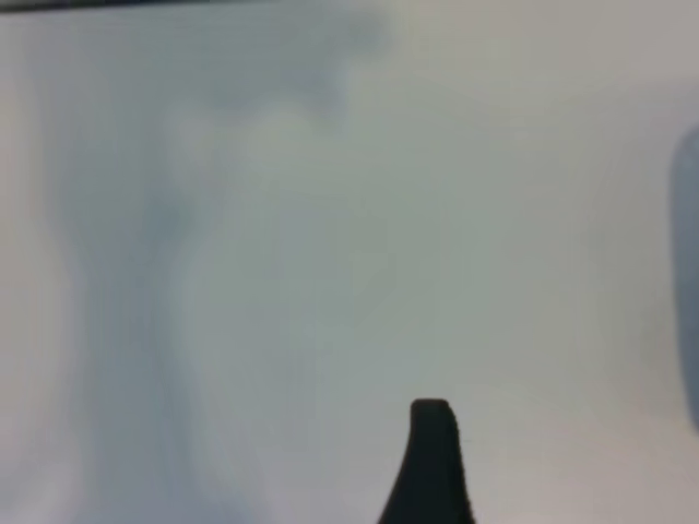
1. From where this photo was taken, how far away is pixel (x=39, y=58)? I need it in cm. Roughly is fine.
35 cm
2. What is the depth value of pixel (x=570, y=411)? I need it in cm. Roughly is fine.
36 cm
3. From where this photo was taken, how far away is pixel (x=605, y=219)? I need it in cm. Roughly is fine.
36 cm
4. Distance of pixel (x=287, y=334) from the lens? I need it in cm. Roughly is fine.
36 cm
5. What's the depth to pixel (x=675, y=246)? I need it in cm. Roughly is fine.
36 cm
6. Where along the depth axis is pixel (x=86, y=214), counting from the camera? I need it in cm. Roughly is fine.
36 cm
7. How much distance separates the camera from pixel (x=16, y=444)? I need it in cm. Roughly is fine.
36 cm
